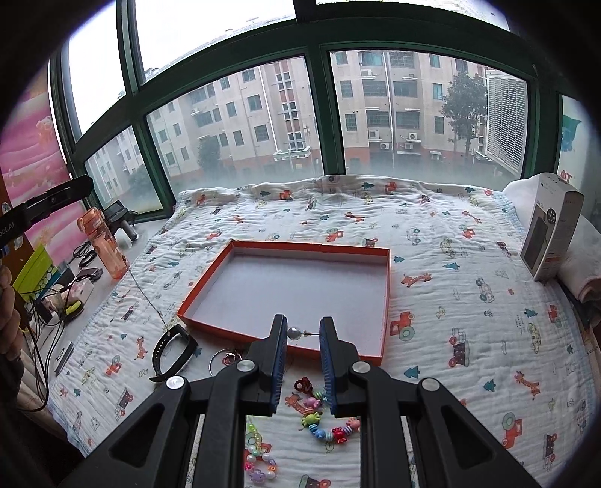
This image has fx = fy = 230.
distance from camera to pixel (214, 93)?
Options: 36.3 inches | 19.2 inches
19.2 inches

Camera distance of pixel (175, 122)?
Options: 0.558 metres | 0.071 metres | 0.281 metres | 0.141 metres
0.558 metres

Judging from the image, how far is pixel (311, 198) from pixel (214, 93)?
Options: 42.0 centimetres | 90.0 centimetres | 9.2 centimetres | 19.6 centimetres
42.0 centimetres

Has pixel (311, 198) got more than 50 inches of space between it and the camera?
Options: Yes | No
No

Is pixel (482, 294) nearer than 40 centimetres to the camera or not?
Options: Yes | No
Yes

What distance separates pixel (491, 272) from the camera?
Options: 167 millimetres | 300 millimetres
300 millimetres

